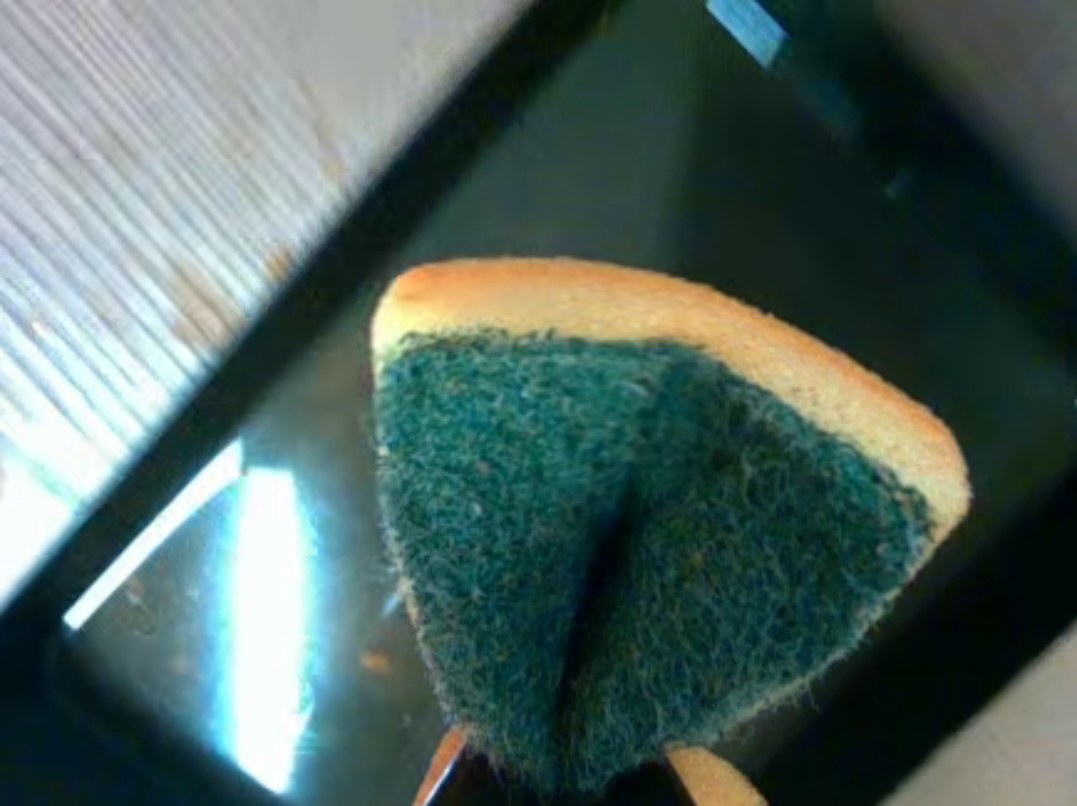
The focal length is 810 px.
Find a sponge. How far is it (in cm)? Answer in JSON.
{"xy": [673, 494], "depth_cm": 7.3}
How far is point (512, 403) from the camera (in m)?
0.070
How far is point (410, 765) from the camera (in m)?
0.237
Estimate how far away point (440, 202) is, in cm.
20.6
